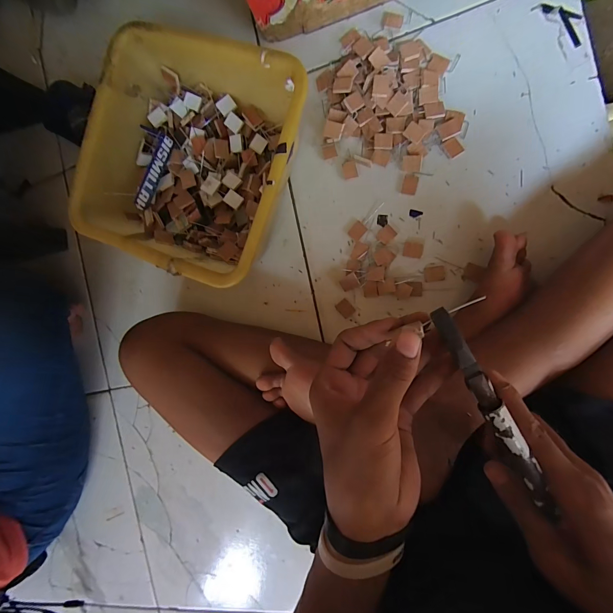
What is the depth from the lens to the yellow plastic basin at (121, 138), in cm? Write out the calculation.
Opposite edges: (227, 38), (166, 271)
Real size across the line of sight ~ 31.2 cm
Size in the image = sqrt((227 - 166)**2 + (271 - 38)**2) = 241 px
Focal length ~ 330 px
Distance = focal length * real size / size in the image = 330 * 31.2 / 241 = 42.7 cm
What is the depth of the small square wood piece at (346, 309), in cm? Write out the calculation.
Opposite edges: (339, 301), (352, 316)
Real size across the line of sight ~ 2.8 cm
Size in the image = sqrt((352 - 339)**2 + (316 - 301)**2) = 20 px
Distance = focal length * real size / size in the image = 330 * 2.8 / 20 = 46.2 cm
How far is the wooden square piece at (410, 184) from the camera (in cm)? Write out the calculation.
Opposite edges: (409, 174), (409, 195)
Real size across the line of sight ~ 2.9 cm
Size in the image = 195 - 174 = 21 px
Distance = focal length * real size / size in the image = 330 * 2.9 / 21 = 45.6 cm
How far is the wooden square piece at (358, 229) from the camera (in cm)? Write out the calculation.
Opposite edges: (363, 223), (350, 238)
Real size across the line of sight ~ 2.7 cm
Size in the image = sqrt((363 - 350)**2 + (238 - 223)**2) = 20 px
Distance = focal length * real size / size in the image = 330 * 2.7 / 20 = 44.6 cm
